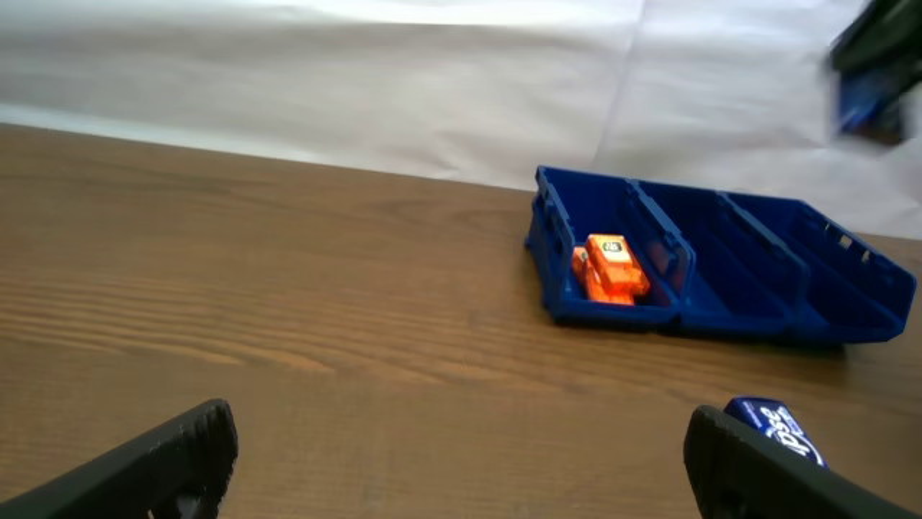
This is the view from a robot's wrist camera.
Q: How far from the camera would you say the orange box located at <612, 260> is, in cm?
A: approximately 40.2 cm
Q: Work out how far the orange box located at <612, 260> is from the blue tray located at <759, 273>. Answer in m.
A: approximately 0.137 m
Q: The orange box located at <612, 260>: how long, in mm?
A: approximately 60 mm
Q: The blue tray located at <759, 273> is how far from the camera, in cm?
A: approximately 41.3 cm
